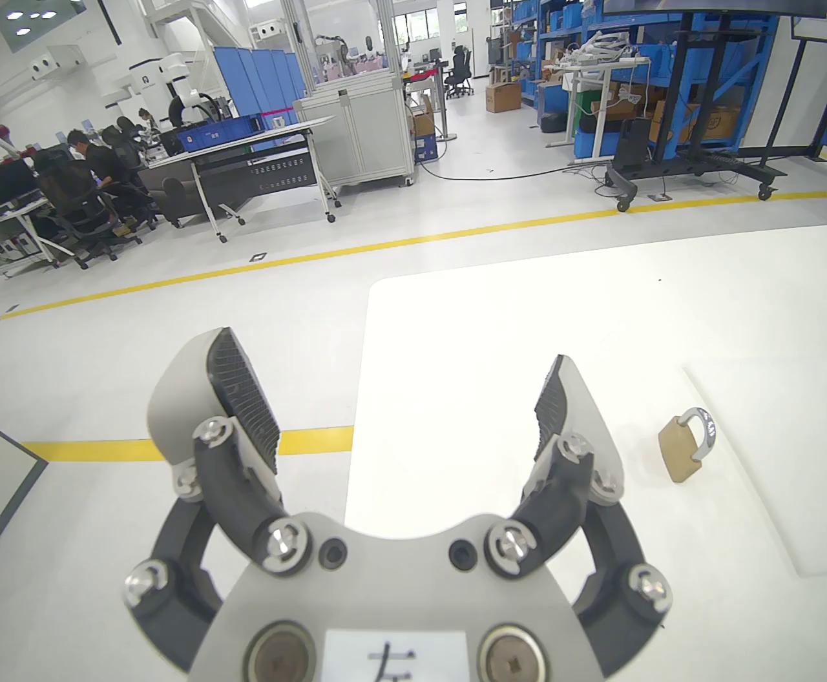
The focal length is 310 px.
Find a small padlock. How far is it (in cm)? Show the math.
Position in the image: (680, 452)
Opposite edges: (675, 415), (700, 466)
Apparent size = √((700 - 675)² + (466 - 415)²) = 57 px
True size ≈ 4.1 cm
Distance = focal length × true size / apparent size = 310 × 4.1 / 57 = 22.3 cm
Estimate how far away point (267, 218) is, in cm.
276.4
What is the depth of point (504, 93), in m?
4.538
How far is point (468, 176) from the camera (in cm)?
274.1
